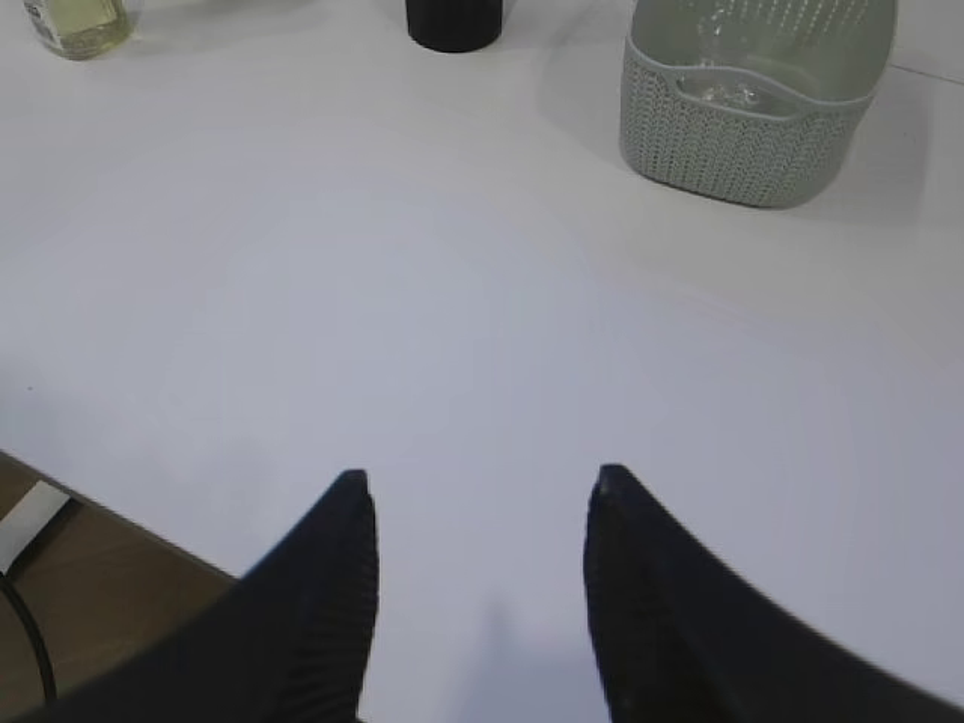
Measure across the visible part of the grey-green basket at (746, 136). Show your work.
True size ≈ 14.1 cm
Edge pixels: (621, 104), (869, 104)
Size in the image = 869 - 621 = 248 px
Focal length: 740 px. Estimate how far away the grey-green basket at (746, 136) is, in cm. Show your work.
Depth = focal length × true size / size in the image = 740 × 14.1 / 248 = 42.1 cm
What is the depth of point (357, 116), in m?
0.542
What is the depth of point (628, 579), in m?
0.093
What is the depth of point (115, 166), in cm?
50.4
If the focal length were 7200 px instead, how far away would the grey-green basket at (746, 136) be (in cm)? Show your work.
Depth = focal length × true size / size in the image = 7200 × 14.1 / 248 = 409.4 cm
